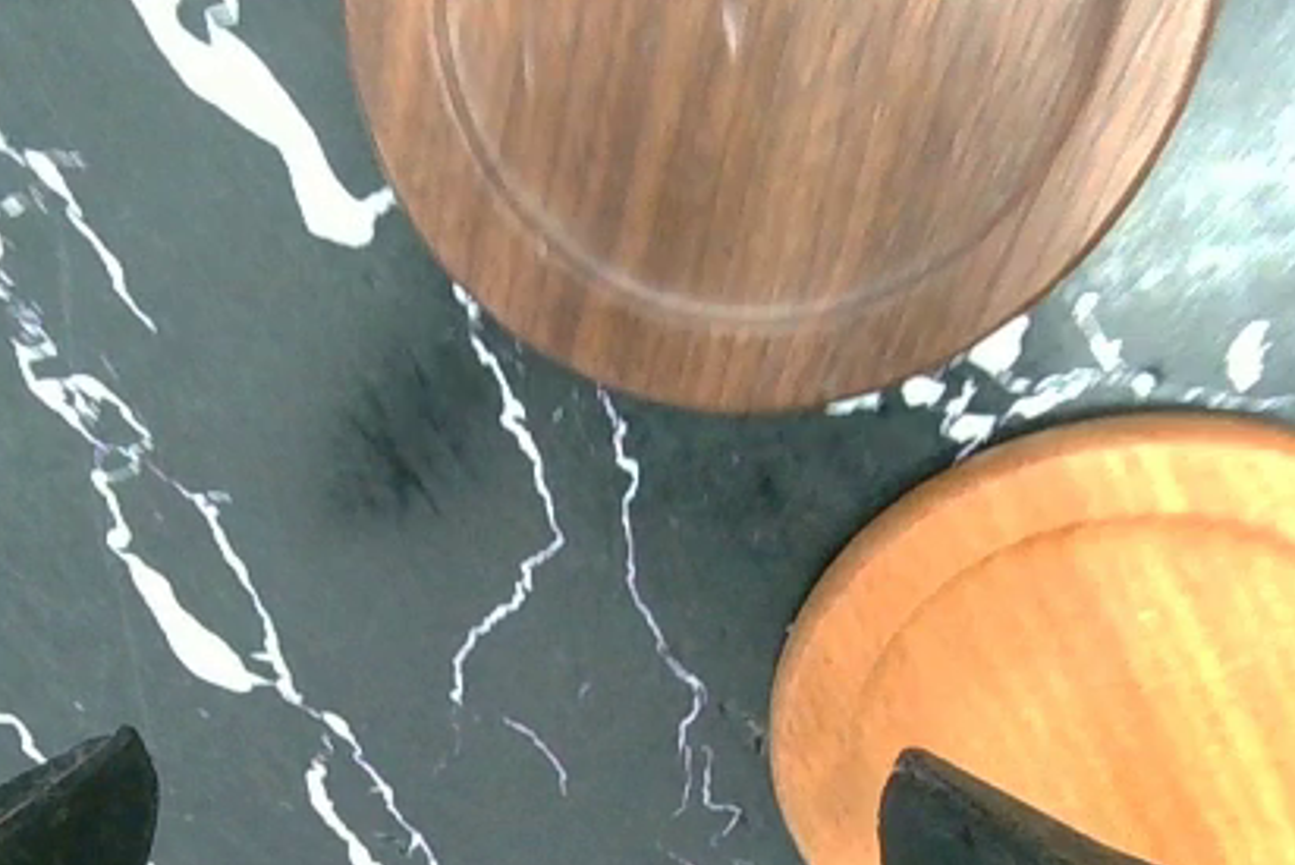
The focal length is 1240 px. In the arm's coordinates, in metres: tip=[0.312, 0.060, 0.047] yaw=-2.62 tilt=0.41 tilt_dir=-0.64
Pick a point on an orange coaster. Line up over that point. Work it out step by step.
Orange coaster: pixel (1199, 636)
Spot straight below the gripper: (551, 643)
Error right in the picture ≈ 0.082 m
Error up in the picture ≈ 0.014 m
Picture right, in the arm's axes = (cos(yaw), sin(yaw)) = (cos(-2.62), sin(-2.62)) = (-0.867, -0.498)
Picture up, in the arm's axes = (-sin(yaw), cos(yaw)) = (0.498, -0.867)
Move = error right · picture right + error up · picture up = 0.082 · (-0.867, -0.498) + 0.014 · (0.498, -0.867) = (-0.064, -0.053) m
New position = tip + move = (0.312, 0.060) + (-0.064, -0.053) = (0.248, 0.007) m
Distance to move = √((-0.064)² + (-0.053)²) = 0.083 m
Lined up already (within 0.02 m)? 0.083 ≥ 0.02, so no
